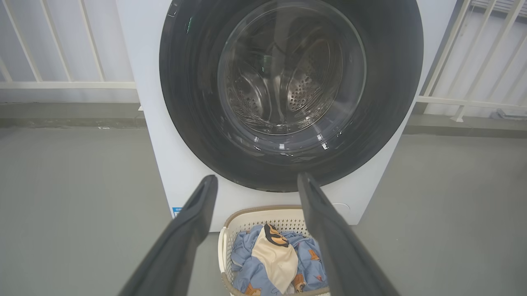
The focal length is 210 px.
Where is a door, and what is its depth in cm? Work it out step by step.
Position in the image: (185, 102)
Opposite edges: (163, 96), (413, 96)
Size in pixels = 413 - 163 = 250 px
True size ≈ 46.8 cm
Depth = focal length * true size / size in pixels = 210 * 46.8 / 250 = 39.3 cm
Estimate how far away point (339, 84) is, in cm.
44.9
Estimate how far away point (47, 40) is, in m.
0.96
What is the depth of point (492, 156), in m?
1.12
